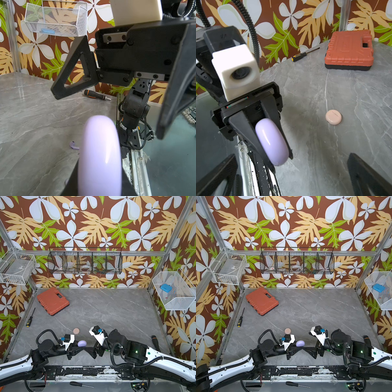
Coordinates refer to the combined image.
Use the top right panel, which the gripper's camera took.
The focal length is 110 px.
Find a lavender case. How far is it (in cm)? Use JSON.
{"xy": [271, 141], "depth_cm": 11.1}
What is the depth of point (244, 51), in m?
0.099
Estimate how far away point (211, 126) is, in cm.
45.5
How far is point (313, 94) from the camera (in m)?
0.456
